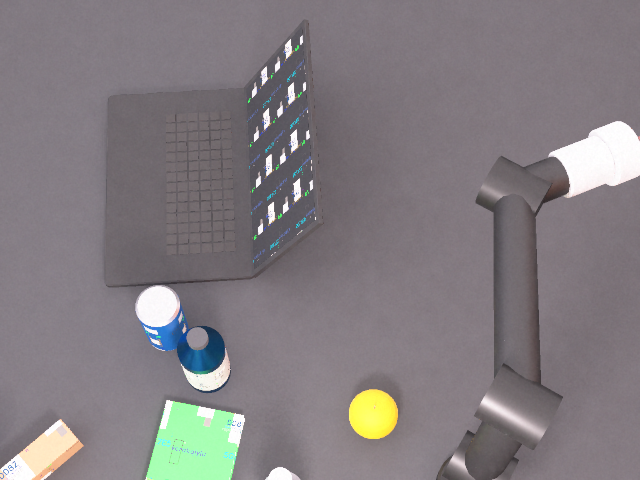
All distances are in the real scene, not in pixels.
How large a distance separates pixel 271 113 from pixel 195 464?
0.571 meters

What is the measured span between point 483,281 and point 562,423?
0.256 m

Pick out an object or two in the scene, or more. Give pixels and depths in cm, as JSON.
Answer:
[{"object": "can", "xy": [161, 316], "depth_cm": 155.6}, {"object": "laptop", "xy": [213, 176], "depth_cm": 177.2}]

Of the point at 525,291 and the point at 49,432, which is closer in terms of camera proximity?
the point at 525,291

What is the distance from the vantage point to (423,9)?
1.924 metres

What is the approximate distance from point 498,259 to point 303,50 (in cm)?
50.5

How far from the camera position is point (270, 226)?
65.59 inches

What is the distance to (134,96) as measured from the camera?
6.025ft

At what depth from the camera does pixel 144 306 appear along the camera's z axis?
1.562m

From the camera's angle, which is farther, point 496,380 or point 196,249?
point 196,249

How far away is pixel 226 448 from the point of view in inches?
62.17

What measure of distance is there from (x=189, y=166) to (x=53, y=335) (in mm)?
357

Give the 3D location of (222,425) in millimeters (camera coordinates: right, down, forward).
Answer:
(-147, 279, 1593)

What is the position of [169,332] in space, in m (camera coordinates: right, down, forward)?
(-0.225, 0.139, 1.587)

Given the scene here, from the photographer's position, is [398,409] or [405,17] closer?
[398,409]

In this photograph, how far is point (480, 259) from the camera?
5.657 ft

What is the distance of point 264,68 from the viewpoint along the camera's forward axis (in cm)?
177.8

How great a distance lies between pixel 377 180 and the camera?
5.849 feet
